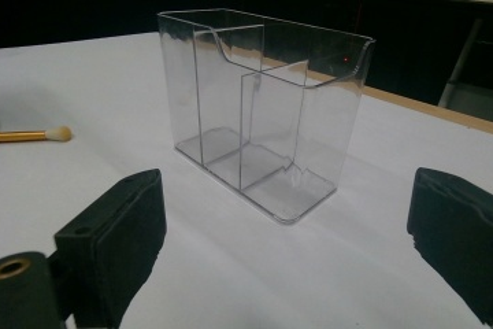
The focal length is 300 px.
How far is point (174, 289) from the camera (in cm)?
14.0
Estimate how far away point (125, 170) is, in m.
0.214
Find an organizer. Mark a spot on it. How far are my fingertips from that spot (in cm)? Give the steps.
Where the fingertips would meet: pixel (284, 187), depth ≈ 11.2 cm
Organizer: pixel (266, 74), depth ≈ 14.2 cm
Ahead = object depth − fingertip depth = 14.2 − 11.2 = 3.0 cm
Right of the fingertips ≈ -0.6 cm
Down from the fingertips ≈ -5.2 cm
Total distance = √(ahead² + right² + down²) = √(3.0² + (-0.6)² + (-5.2)²) = 6.0 cm
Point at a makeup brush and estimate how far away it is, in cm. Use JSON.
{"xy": [59, 133], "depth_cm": 23.9}
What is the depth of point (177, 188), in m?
0.202
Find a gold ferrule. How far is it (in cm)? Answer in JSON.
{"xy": [22, 136], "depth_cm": 23.6}
